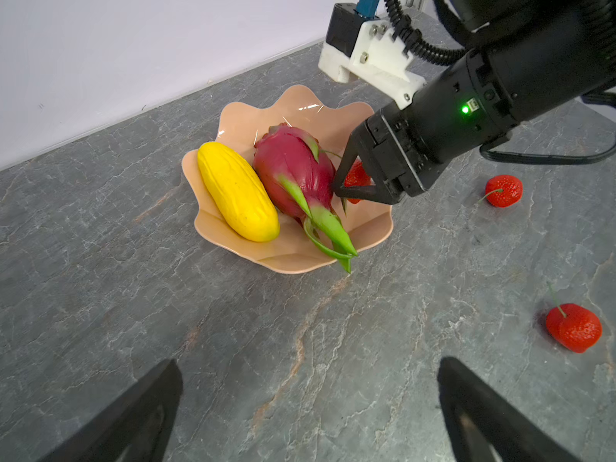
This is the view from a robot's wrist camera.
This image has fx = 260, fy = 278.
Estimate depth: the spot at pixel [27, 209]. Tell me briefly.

Depth: 0.343 meters.

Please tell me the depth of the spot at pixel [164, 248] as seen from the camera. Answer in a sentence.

It's roughly 0.318 meters from the lens.

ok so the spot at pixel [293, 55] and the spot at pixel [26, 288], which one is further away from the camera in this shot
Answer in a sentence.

I think the spot at pixel [293, 55].

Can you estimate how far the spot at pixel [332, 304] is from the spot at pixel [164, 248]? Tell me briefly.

Best guess: 0.214 meters.

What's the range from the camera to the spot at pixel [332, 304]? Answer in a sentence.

I'd say 0.289 meters.

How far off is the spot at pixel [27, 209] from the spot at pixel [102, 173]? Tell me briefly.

About 0.099 meters.

